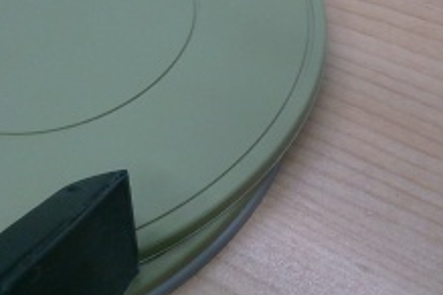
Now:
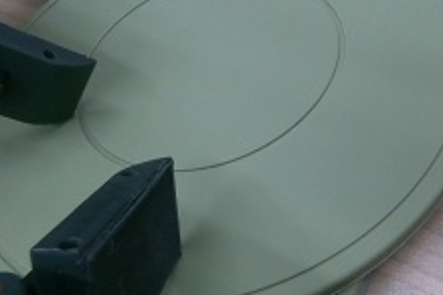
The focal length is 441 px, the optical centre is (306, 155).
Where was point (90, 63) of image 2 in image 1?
moved
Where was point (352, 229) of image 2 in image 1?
[275, 98]
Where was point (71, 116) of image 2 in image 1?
moved
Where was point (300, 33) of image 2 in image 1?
out of view
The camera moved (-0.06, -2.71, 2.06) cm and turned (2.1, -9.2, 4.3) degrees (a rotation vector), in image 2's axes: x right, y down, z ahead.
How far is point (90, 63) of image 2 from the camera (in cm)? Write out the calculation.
Match in image 1: it moved, so can't triangulate
Estimated depth ≈ 12.0 cm
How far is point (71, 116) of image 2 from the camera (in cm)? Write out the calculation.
Match in image 1: it moved, so can't triangulate
Estimated depth ≈ 11.5 cm
